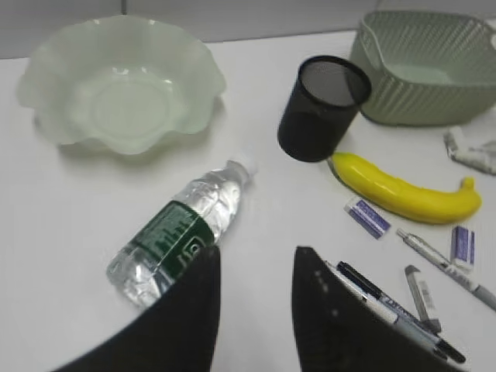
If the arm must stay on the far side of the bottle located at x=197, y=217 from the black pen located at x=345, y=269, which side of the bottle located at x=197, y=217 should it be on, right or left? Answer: Left.
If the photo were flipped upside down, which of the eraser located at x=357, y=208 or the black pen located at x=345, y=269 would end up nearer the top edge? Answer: The black pen.
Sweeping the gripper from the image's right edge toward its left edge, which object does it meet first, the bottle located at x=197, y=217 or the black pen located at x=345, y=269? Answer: The black pen.
